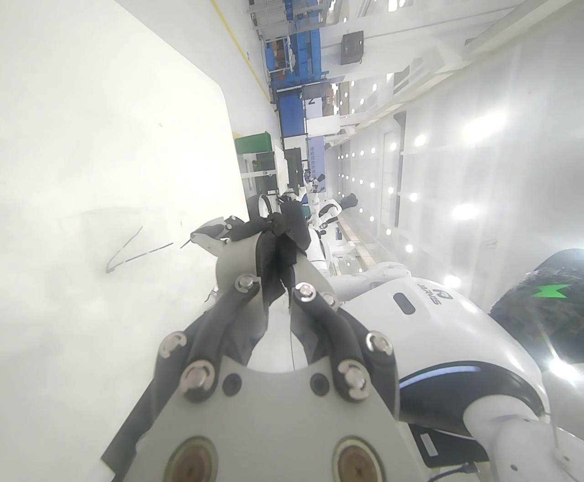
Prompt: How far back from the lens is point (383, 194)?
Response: 629.1 centimetres.

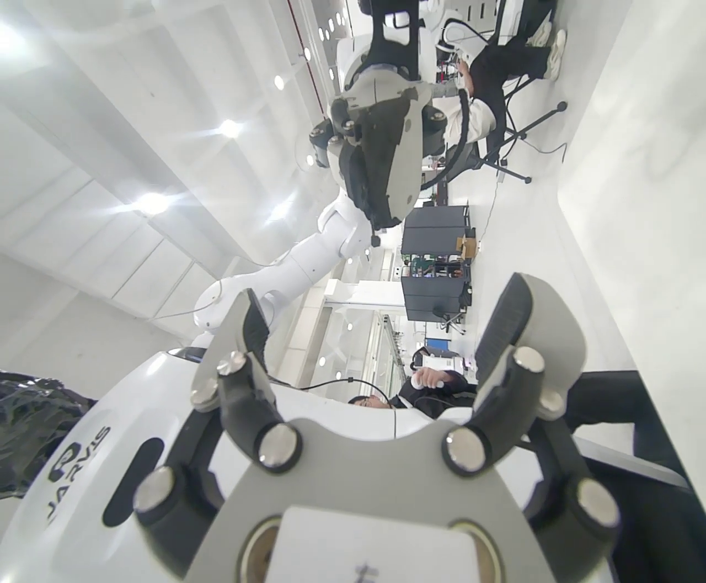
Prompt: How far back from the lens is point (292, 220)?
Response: 515.0 centimetres.

